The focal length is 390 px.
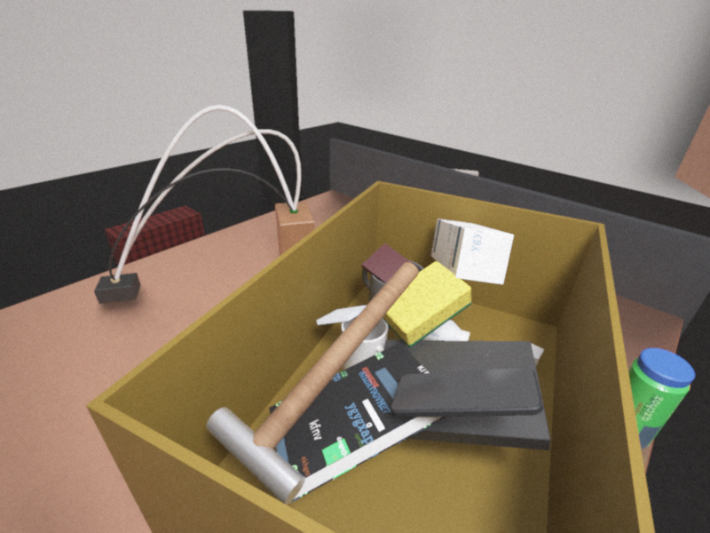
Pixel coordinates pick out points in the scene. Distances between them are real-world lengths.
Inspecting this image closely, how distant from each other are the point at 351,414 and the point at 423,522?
15.6 cm

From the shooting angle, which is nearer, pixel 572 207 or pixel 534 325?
pixel 534 325

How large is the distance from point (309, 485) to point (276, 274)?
245 mm

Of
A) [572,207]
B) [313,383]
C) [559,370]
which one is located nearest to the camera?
[313,383]

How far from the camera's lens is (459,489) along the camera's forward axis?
47.5 cm

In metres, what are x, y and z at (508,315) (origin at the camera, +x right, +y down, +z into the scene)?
(0.305, 0.098, 0.766)

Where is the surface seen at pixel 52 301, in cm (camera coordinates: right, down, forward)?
(-59.9, 7.0, 76.5)

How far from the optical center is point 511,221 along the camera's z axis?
0.68 meters

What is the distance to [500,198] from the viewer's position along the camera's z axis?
3.073ft

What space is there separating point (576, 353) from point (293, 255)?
16.23 inches

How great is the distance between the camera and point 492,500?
465 mm

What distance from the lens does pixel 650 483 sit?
55.62 inches

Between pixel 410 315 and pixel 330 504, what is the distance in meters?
0.25

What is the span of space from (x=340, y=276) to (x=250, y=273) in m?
0.27

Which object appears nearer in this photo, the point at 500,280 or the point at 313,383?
the point at 313,383

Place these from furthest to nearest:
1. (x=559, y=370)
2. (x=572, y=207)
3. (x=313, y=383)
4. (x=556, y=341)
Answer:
(x=572, y=207)
(x=556, y=341)
(x=559, y=370)
(x=313, y=383)

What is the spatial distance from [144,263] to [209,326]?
59.5 centimetres

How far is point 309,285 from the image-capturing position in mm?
594

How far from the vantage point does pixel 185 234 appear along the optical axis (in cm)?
230.5

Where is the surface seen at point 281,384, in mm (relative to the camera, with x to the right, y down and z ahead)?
(-113, 181, 595)

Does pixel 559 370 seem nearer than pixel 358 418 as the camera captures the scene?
No

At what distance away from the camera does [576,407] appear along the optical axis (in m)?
0.46

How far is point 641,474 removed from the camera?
0.896ft
